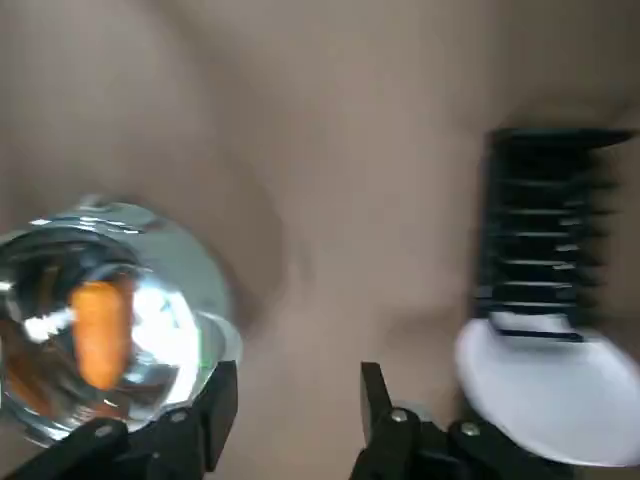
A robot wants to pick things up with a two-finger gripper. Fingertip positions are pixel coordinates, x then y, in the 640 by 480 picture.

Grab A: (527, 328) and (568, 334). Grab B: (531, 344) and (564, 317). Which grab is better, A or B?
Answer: B

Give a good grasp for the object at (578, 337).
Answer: [[543, 343], [547, 319]]

